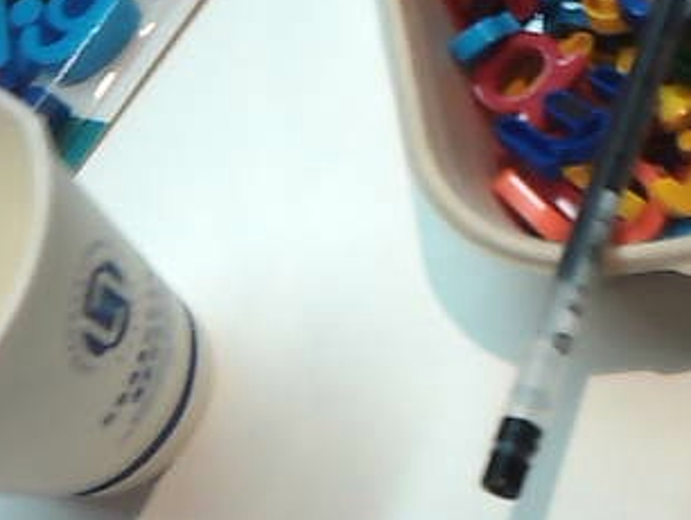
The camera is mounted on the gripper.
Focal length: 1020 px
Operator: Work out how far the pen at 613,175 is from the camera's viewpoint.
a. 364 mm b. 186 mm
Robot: b
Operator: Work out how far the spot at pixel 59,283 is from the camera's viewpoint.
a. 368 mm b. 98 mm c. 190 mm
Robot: c
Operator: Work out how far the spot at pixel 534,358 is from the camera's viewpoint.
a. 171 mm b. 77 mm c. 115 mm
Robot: a
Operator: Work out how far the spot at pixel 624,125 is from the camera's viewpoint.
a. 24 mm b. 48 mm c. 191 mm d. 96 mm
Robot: c
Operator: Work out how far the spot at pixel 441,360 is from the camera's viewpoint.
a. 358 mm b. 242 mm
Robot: b
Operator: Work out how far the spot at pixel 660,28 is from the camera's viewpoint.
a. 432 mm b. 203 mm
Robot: b
